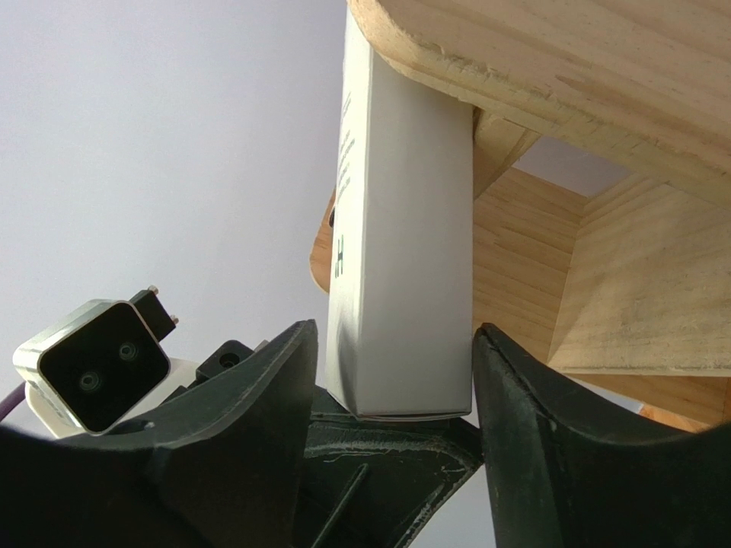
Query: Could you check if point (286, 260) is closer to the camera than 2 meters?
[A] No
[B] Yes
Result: B
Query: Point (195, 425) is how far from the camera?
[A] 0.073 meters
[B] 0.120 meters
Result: A
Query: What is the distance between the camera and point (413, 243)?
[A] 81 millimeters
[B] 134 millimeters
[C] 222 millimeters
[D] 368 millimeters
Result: B
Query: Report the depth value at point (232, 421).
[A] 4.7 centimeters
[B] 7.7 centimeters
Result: B
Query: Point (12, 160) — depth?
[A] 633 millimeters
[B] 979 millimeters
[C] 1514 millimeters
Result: A
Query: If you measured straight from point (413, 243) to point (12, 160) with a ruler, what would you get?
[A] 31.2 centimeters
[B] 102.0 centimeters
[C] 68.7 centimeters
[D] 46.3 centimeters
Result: C
